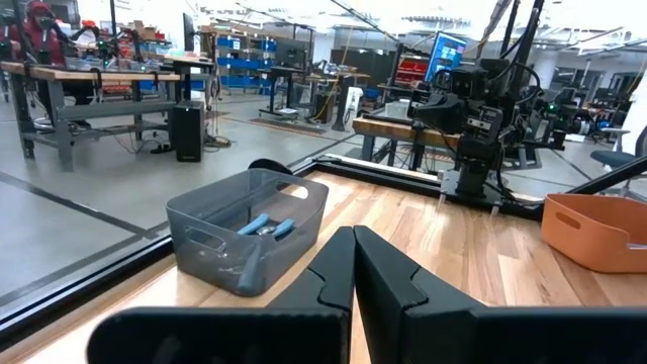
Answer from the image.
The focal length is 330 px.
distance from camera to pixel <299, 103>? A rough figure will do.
5.86 m
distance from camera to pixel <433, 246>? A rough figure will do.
0.52 m
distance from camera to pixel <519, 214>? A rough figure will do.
0.68 m
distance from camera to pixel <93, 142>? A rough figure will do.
3.74 m
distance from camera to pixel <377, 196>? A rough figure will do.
0.70 m
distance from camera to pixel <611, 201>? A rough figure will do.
0.59 m
